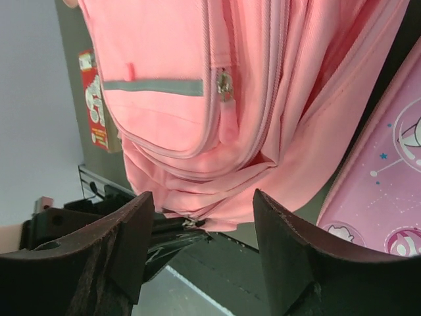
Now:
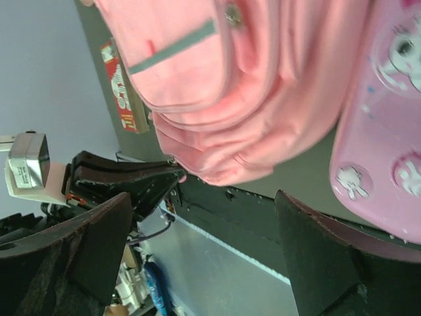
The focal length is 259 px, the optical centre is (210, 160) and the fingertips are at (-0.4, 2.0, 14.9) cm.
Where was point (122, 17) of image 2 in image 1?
[105, 29]
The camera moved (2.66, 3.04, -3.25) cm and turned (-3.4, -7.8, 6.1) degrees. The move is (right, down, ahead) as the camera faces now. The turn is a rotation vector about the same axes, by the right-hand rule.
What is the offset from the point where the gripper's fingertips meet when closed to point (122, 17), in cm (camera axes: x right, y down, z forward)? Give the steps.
In image 1: (105, 29)
Lens distortion: small
Corrected for the turn = (105, 29) rotated by (3.4, 7.8, -6.1) degrees = (128, 26)
Parallax in y = 26 − 17 = 9 px, too small to triangulate
Depth by eye ≈ 28.6 cm
Right of the camera ≈ -9.9 cm
Down from the camera ≈ -16.0 cm
Offset = (right, down, depth) − fingertips = (-9.9, -16.0, 28.6) − (-0.4, 2.0, 14.9) = (-9.5, -18.0, 13.7) cm
Would closing now pinch that exact spot? no
